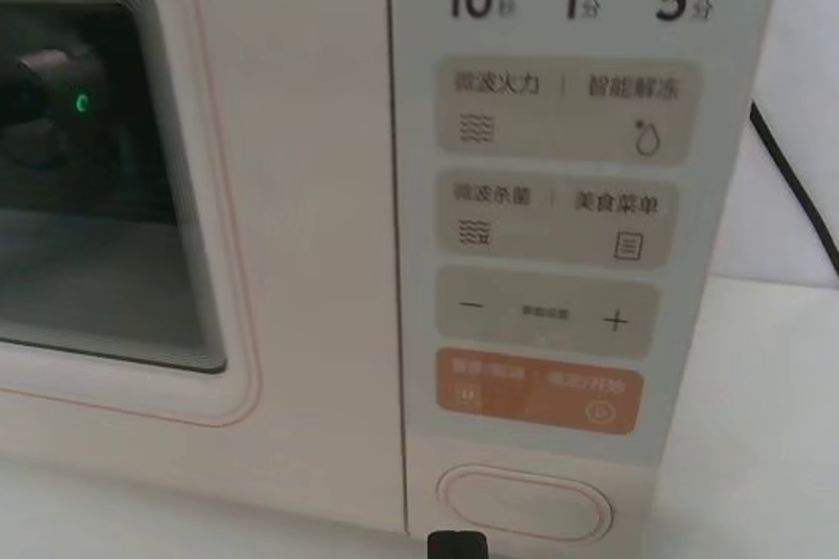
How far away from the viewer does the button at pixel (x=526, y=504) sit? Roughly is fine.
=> approximately 21 cm
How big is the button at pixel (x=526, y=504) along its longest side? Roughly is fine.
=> approximately 6 cm
